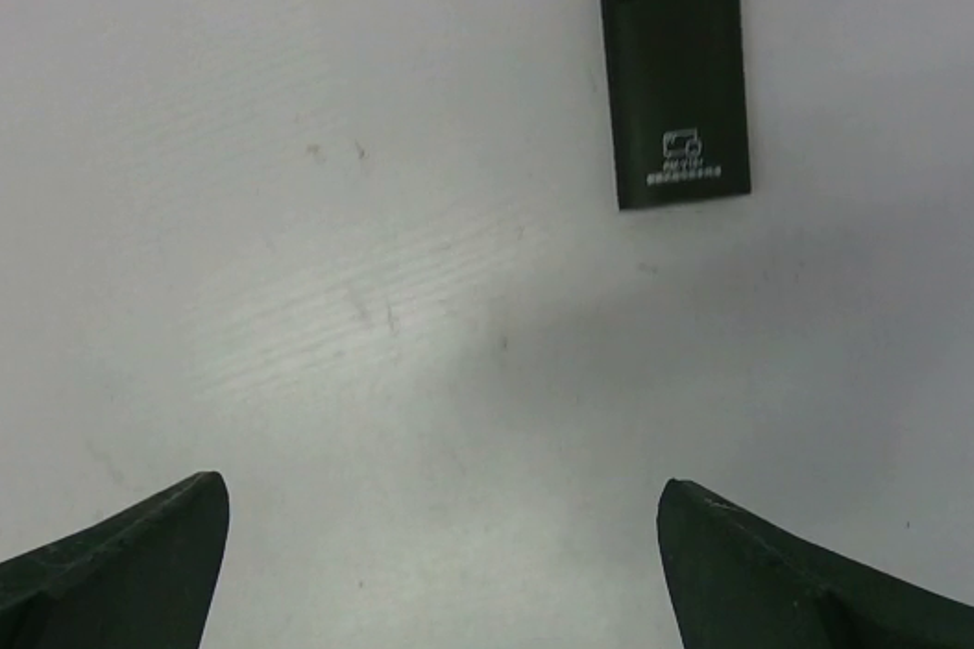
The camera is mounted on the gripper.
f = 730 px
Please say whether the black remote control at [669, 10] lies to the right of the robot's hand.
Yep
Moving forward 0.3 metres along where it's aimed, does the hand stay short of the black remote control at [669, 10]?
Nope
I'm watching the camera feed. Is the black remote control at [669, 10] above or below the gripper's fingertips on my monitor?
Above
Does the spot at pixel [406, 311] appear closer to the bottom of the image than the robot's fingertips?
Nope
